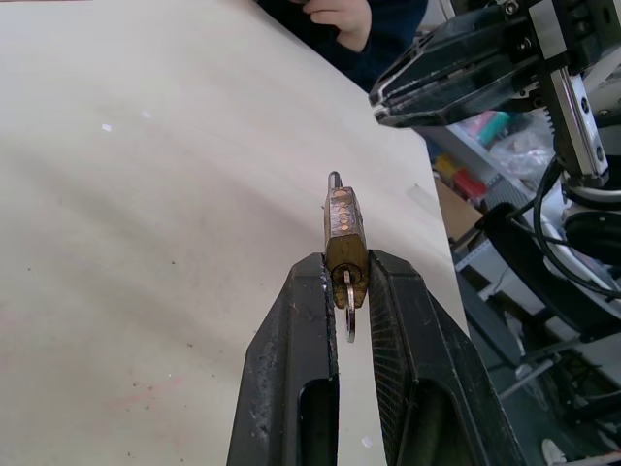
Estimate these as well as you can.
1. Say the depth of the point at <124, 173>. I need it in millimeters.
Depth: 181 millimeters.
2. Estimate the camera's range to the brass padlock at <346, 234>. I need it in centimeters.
Somewhere near 9.7 centimeters.
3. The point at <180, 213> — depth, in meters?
I'd say 0.188 meters.
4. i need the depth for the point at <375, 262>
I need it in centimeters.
Maybe 9.0 centimeters.
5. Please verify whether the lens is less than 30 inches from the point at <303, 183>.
Yep
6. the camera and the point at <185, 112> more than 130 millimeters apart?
Yep
